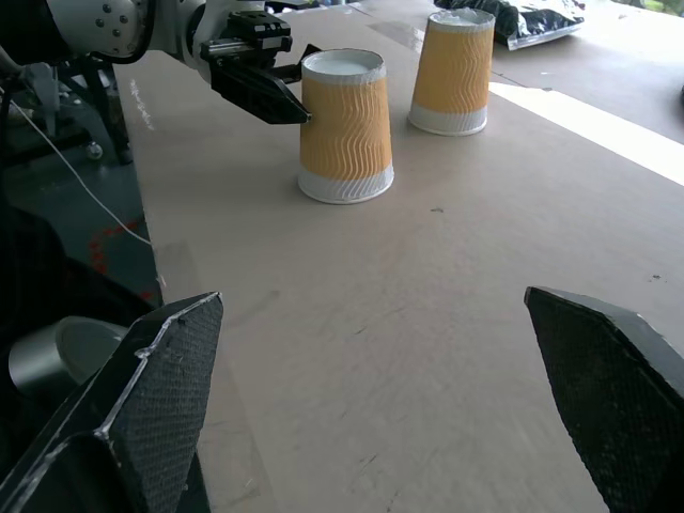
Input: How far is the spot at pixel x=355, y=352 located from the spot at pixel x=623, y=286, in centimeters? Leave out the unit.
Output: 15.1
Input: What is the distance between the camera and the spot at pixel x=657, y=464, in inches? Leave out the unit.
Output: 2.4
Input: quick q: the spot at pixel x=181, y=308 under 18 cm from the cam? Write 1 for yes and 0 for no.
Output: 1
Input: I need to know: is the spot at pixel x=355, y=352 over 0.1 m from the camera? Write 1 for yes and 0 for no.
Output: 1
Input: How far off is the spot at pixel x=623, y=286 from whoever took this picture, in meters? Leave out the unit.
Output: 0.225
